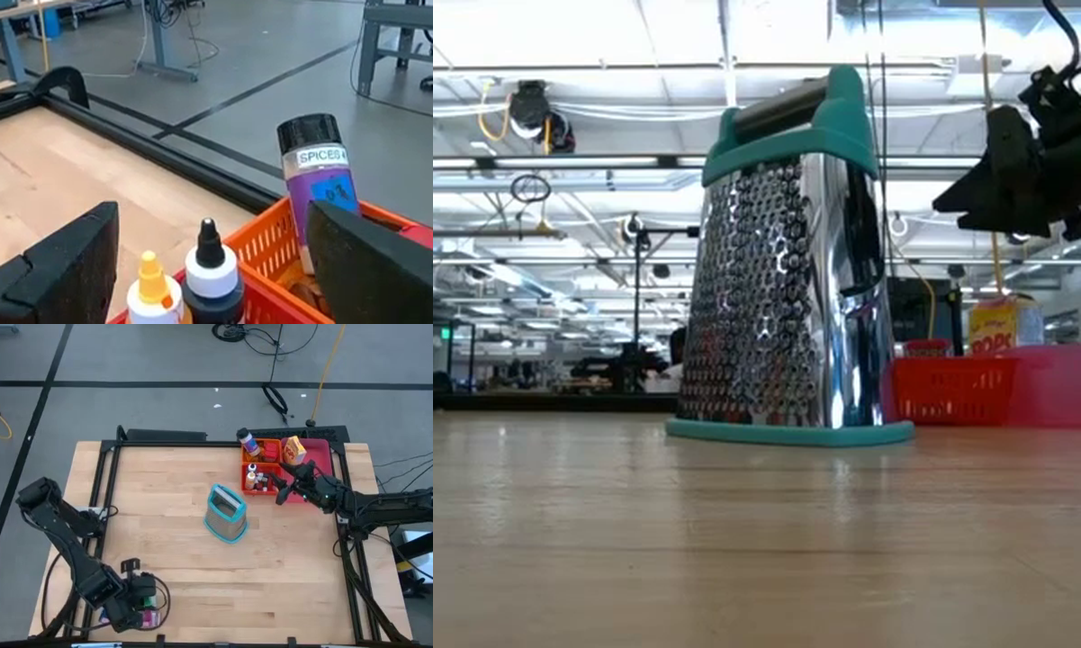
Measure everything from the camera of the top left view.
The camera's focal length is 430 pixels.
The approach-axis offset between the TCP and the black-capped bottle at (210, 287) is 8 cm.
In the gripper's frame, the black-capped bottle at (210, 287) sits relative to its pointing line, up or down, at 9 cm down.
